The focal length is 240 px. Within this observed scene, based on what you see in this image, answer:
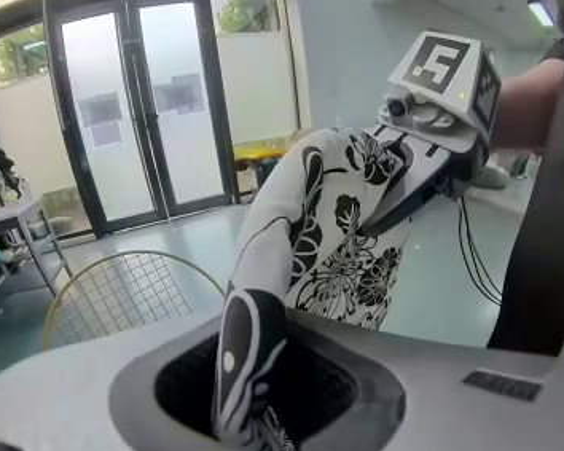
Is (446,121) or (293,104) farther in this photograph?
(293,104)

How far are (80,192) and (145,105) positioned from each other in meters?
1.19

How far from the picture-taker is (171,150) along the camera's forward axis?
2346mm

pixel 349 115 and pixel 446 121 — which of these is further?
pixel 349 115

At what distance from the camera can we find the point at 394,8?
2297mm

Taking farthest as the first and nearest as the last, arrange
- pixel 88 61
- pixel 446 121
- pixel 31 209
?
pixel 88 61, pixel 31 209, pixel 446 121

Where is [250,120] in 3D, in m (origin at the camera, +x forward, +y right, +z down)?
(2.540, -0.338, -1.194)

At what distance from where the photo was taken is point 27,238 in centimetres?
114.3

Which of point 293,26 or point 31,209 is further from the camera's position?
point 293,26

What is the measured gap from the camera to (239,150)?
2635 millimetres

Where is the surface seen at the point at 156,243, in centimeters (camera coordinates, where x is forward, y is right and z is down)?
(221.1, -123.6, 20.2)

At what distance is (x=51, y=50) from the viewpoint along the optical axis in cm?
135.2

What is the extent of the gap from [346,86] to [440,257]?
206.8 cm

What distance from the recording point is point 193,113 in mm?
2276

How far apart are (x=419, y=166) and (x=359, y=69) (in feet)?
9.85

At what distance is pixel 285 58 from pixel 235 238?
2.12 m

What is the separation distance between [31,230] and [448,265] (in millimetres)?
4268

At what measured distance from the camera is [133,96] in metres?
1.94

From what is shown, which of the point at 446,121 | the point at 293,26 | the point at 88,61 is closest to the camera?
the point at 446,121

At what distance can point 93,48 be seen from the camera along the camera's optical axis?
5.111ft

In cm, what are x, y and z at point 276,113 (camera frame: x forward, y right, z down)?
(262.4, -4.5, -130.4)

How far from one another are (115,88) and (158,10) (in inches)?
37.58

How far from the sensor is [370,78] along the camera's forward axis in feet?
8.47
